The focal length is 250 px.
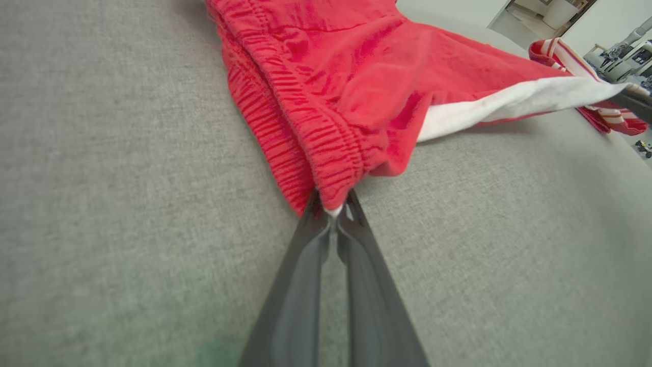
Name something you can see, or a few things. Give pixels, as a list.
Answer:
- ribbed waistband (326,153)

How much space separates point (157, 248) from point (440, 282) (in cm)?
11.0

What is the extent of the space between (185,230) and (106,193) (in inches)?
1.14

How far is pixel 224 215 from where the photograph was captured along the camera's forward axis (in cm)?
9.0

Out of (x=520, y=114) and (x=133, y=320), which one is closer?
(x=133, y=320)

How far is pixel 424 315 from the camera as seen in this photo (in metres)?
0.097

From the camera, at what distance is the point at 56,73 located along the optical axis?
3.85 inches

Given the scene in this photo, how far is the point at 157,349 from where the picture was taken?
6.5 centimetres

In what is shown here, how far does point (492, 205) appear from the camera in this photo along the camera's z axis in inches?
5.72

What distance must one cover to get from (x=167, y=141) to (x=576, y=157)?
0.345 meters

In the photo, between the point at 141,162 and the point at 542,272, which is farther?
the point at 542,272

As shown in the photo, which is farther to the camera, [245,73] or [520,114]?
[520,114]

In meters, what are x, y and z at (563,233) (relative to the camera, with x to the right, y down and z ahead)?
(0.160, 0.040, 0.160)

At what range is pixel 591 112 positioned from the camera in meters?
0.339

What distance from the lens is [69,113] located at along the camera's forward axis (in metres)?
0.090

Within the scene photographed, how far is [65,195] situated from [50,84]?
2.17 inches

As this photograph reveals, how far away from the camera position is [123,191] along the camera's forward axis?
0.083 meters

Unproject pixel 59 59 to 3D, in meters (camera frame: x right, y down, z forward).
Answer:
(-0.117, -0.051, 0.102)
